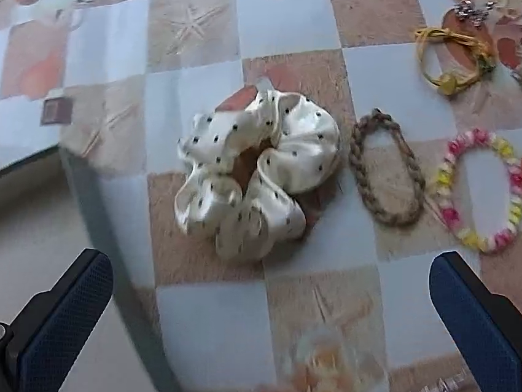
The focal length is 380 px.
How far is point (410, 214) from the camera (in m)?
0.17
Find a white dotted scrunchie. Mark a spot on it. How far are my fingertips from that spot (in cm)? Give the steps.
Where the fingertips would meet: pixel (267, 242), depth ~ 13.1 cm
White dotted scrunchie: pixel (245, 224), depth ~ 15.6 cm
Forward = object depth - fingertip depth = 15.6 - 13.1 = 2.5 cm
Right of the fingertips ~ -0.9 cm
Down from the fingertips ~ -0.1 cm
Distance = sqrt(forward**2 + right**2 + down**2) = sqrt(2.5**2 + (-0.9)**2 + (-0.1)**2) = 2.7 cm
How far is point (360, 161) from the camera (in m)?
0.18
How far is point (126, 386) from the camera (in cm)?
15.4
